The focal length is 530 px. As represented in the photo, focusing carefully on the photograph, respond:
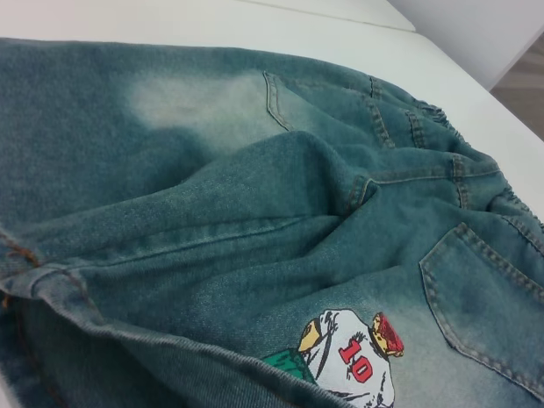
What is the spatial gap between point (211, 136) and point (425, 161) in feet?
0.646

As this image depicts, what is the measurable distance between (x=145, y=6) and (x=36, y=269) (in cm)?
31.8

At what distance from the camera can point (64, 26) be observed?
368mm

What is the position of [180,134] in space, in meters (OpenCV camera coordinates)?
(-0.058, -0.044, 0.336)

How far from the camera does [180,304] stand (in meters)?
0.239

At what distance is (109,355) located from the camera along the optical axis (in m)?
0.210

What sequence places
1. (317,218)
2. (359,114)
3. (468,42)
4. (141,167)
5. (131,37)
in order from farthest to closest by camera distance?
(468,42)
(359,114)
(131,37)
(317,218)
(141,167)

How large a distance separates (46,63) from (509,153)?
1.827 ft

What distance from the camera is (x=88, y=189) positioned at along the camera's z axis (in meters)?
0.270

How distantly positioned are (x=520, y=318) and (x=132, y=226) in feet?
0.959

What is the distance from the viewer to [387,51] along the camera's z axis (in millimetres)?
726

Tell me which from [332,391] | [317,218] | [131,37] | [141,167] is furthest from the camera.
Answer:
[131,37]

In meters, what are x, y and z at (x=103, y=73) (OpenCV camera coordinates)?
(-0.109, -0.085, 0.347)

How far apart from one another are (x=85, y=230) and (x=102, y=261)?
0.57 inches

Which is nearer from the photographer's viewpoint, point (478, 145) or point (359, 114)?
point (359, 114)

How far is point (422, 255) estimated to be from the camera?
38.2 cm

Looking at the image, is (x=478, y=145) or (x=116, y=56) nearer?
(x=116, y=56)

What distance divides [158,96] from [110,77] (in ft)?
0.106

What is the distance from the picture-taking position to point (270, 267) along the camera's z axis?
276 millimetres

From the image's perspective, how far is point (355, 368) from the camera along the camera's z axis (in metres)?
0.266

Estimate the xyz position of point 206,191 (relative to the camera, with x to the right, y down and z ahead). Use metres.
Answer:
(-0.033, -0.006, 0.269)

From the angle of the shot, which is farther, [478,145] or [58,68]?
[478,145]

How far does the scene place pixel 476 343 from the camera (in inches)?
13.48
